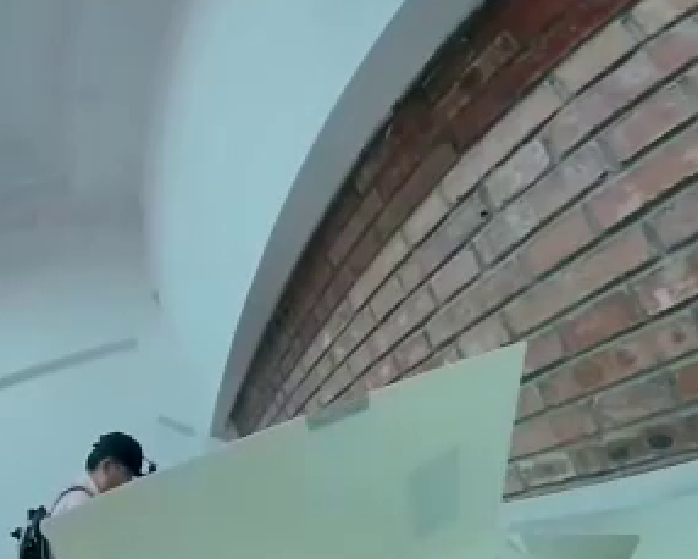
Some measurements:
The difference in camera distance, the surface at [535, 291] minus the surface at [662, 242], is 14.8 centimeters.
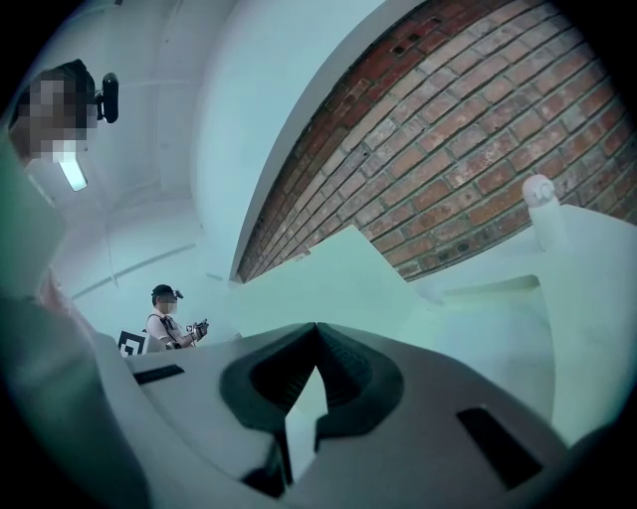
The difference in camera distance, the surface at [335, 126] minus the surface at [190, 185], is -143.9 centimeters.
